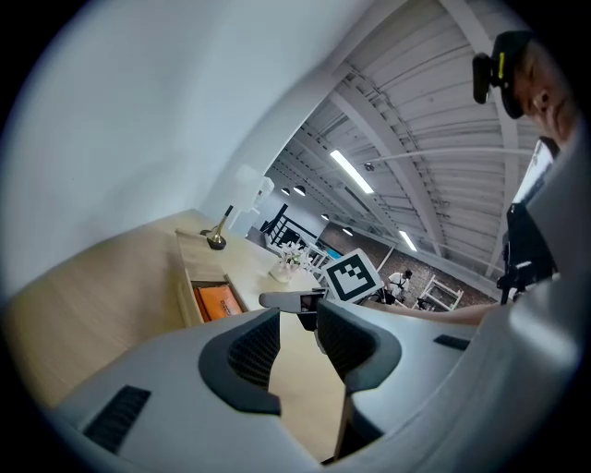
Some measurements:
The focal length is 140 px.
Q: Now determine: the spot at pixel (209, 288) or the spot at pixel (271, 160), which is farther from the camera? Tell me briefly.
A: the spot at pixel (271, 160)
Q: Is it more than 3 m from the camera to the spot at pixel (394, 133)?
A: Nope.
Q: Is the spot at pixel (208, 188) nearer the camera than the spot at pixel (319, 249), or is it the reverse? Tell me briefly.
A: The spot at pixel (208, 188) is closer to the camera.
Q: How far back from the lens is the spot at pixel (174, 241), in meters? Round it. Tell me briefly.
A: I'd estimate 0.40 m.
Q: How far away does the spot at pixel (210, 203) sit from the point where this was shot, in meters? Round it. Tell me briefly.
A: Roughly 1.03 m from the viewpoint.
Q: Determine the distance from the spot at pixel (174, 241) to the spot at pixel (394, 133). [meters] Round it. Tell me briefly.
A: That's roughly 2.71 m.
